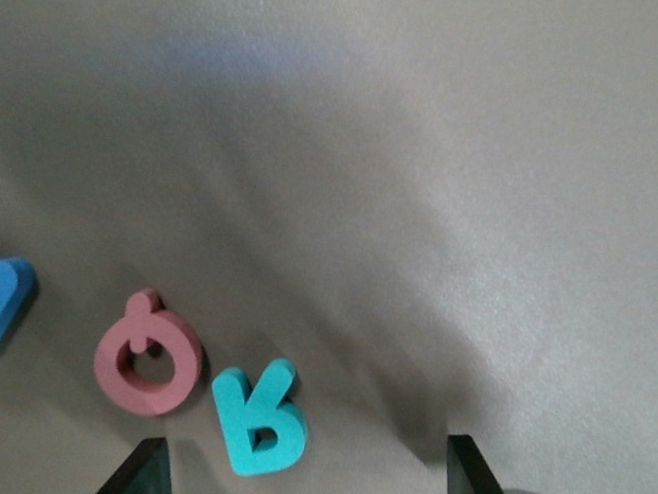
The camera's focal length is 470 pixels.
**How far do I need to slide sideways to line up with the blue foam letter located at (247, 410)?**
0.019 m to the left

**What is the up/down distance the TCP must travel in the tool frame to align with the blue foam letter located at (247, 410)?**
0.018 m up

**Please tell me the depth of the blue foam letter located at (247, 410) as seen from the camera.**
0.147 m

